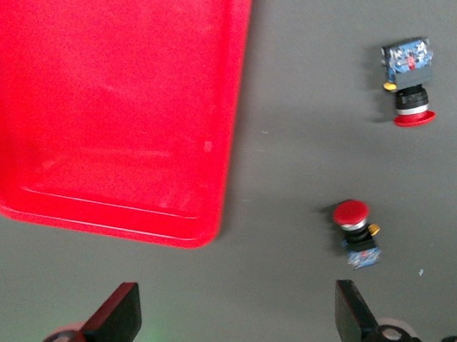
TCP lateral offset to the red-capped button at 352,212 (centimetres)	11 right
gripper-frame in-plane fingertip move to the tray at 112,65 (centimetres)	14 left; 16 up
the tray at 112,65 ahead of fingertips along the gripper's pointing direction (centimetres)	18
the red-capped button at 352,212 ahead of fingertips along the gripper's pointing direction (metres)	0.21
